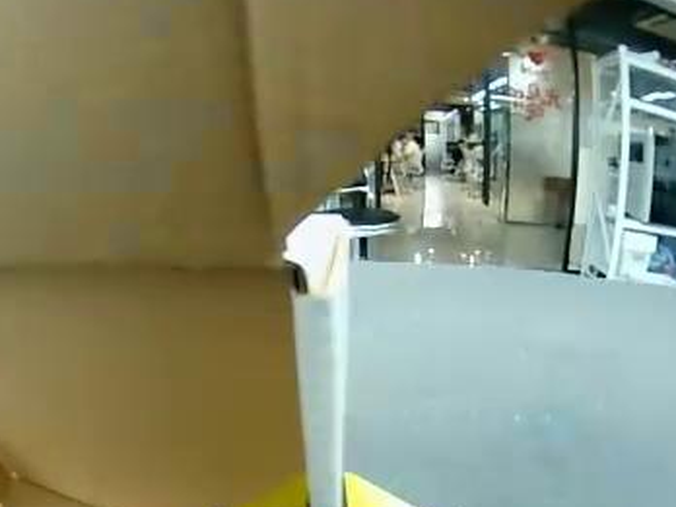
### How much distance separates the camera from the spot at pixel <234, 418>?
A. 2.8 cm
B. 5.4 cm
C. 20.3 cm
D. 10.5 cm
D

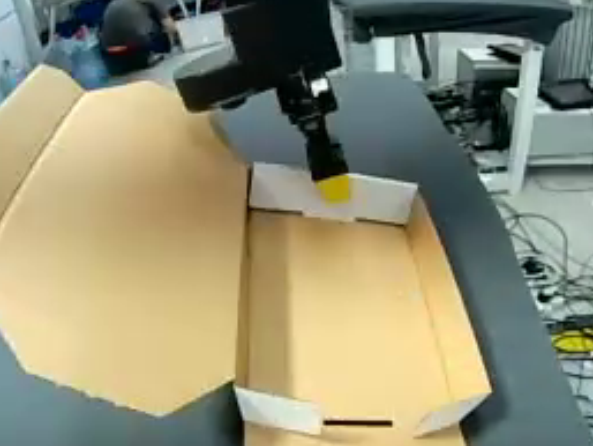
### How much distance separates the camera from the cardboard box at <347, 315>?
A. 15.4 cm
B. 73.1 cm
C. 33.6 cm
C

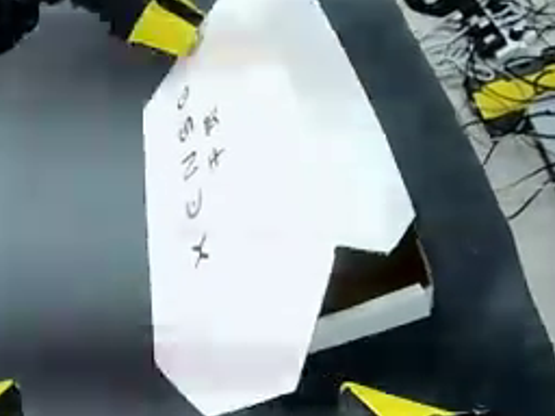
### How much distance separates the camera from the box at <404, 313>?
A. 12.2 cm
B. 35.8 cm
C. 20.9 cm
C

